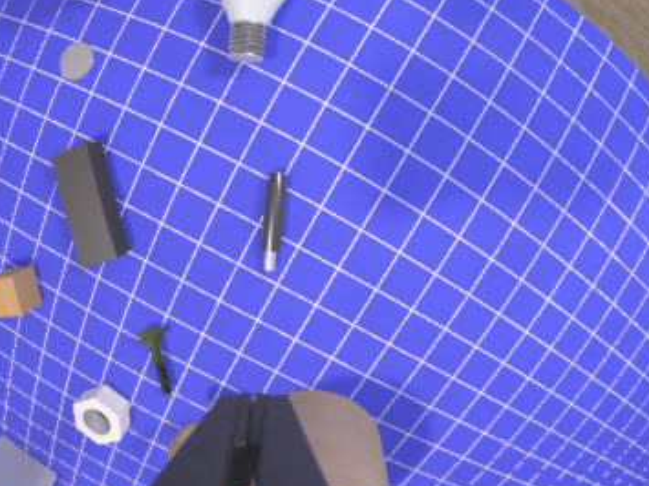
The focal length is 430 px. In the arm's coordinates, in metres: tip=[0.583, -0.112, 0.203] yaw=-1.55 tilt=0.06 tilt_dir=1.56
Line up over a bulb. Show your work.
Bulb: at (251, 4)
Where the gripper would land: (292, 263)
Gap right in the picture ≈ -0.013 m
Gap up in the picture ≈ 0.124 m
Picture right, in the arm's axes = (cos(yaw), sin(yaw)) = (cos(-1.55), sin(-1.55)) = (0.021, -1.000)
Picture up, in the arm's axes = (-sin(yaw), cos(yaw)) = (1.000, 0.021)
Move = gap right · picture right + gap up · picture up = -0.013 · (0.021, -1.000) + 0.124 · (1.000, 0.021) = (0.124, 0.016) m
Target = tip + move = (0.583, -0.112) + (0.124, 0.016) = (0.707, -0.096) m
Length of the move = √(0.124² + 0.016²) = 0.125 m
Lined up to begin with (within 0.02 m)? 0.125 ≥ 0.02, so no
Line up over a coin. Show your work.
Coin: at (77, 61)
Where the gripper would land: (292, 263)
Gap right in the picture ≈ -0.112 m
Gap up in the picture ≈ 0.117 m
Picture right, in the arm's axes = (cos(yaw), sin(yaw)) = (cos(-1.55), sin(-1.55)) = (0.021, -1.000)
Picture up, in the arm's axes = (-sin(yaw), cos(yaw)) = (1.000, 0.021)
Move = gap right · picture right + gap up · picture up = -0.112 · (0.021, -1.000) + 0.117 · (1.000, 0.021) = (0.115, 0.114) m
Target = tip + move = (0.583, -0.112) + (0.115, 0.114) = (0.698, 0.002) m
Length of the move = √(0.115² + 0.114²) = 0.162 m
Lined up to begin with (within 0.02 m)? 0.162 ≥ 0.02, so no
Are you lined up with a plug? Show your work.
Plug: at (273, 218)
Where the gripper would land: (292, 263)
Gap right in the picture ≈ -0.007 m
Gap up in the picture ≈ 0.025 m
Picture right, in the arm's axes = (cos(yaw), sin(yaw)) = (cos(-1.55), sin(-1.55)) = (0.021, -1.000)
Picture up, in the arm's axes = (-sin(yaw), cos(yaw)) = (1.000, 0.021)
Move = gap right · picture right + gap up · picture up = -0.007 · (0.021, -1.000) + 0.025 · (1.000, 0.021) = (0.025, 0.008) m
Target = tip + move = (0.583, -0.112) + (0.025, 0.008) = (0.608, -0.104) m
Length of the move = √(0.025² + 0.008²) = 0.026 m
Lined up (within 0.02 m)? 0.026 ≥ 0.02, so no
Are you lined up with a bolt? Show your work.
Bolt: at (152, 338)
Where the gripper would land: (292, 263)
Gap right in the picture ≈ -0.076 m
Gap up in the picture ≈ -0.036 m
Picture right, in the arm's axes = (cos(yaw), sin(yaw)) = (cos(-1.55), sin(-1.55)) = (0.021, -1.000)
Picture up, in the arm's axes = (-sin(yaw), cos(yaw)) = (1.000, 0.021)
Move = gap right · picture right + gap up · picture up = -0.076 · (0.021, -1.000) + (-0.036) · (1.000, 0.021) = (-0.038, 0.075) m
Target = tip + move = (0.583, -0.112) + (-0.038, 0.075) = (0.545, -0.037) m
Length of the move = √((-0.038)² + 0.075²) = 0.084 m
Lined up (within 0.02 m)? 0.084 ≥ 0.02, so no
